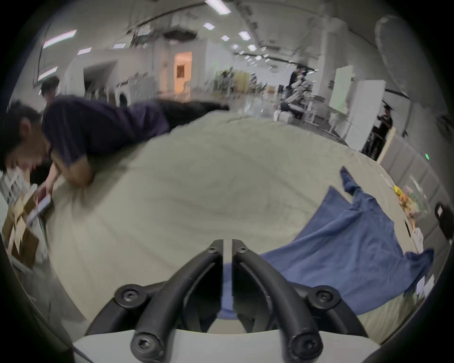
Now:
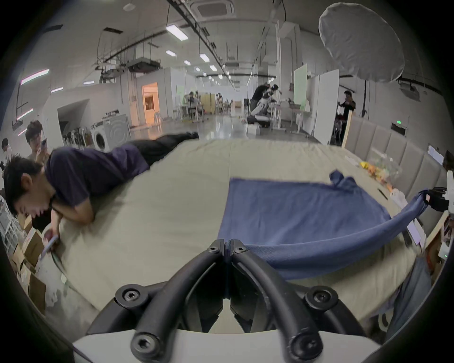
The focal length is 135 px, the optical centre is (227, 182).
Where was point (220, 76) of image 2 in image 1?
[258, 58]
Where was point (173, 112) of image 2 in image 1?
[204, 84]
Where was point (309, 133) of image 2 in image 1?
[340, 137]
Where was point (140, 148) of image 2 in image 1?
[163, 107]
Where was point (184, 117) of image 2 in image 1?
[214, 90]
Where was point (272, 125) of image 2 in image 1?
[305, 118]
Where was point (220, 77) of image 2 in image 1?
[257, 58]
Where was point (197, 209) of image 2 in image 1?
[224, 195]
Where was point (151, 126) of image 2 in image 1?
[180, 93]
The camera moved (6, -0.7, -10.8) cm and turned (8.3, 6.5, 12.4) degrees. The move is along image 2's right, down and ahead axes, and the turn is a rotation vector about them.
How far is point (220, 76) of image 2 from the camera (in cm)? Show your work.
Match in image 1: (258, 58)
Lens distortion: too large to triangulate
Depth by eye: about 572.2 cm
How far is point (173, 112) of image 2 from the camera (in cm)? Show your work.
Match in image 1: (204, 84)
Lens distortion: too large to triangulate
Depth by eye: about 582.5 cm
